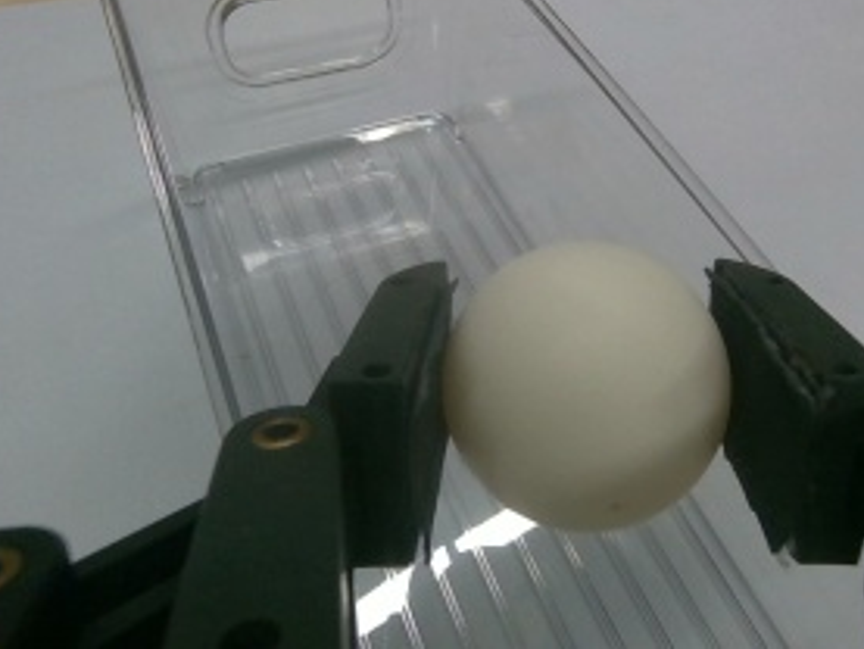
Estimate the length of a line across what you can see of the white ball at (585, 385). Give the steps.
Physical size ≈ 3.5 cm
Endpoints: (444, 385), (728, 385)
Apparent size = 728 - 444 = 284 px
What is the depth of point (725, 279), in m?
0.09
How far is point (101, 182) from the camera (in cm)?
21.8
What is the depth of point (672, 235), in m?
0.23
